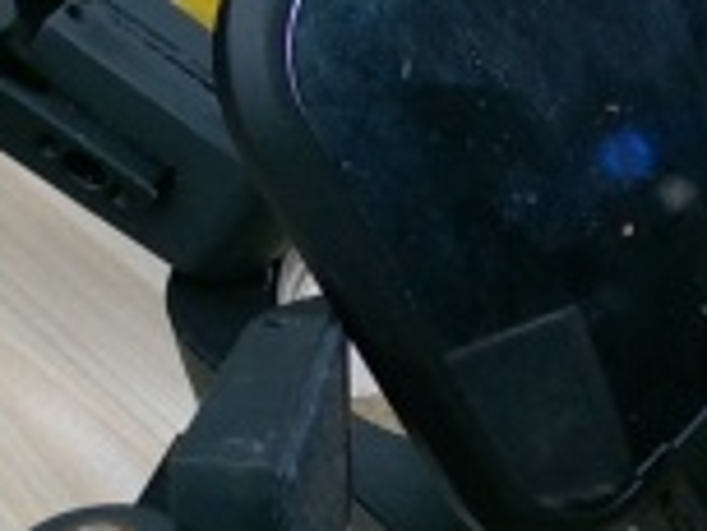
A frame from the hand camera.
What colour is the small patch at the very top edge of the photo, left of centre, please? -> Yellow
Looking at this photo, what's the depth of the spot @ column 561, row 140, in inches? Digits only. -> 4.7
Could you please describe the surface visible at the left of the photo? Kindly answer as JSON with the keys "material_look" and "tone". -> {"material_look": "wood grain", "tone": "light"}
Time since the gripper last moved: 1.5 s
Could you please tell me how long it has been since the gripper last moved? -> The gripper last moved 1.5 seconds ago.
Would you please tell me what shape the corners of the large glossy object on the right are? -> Rounded
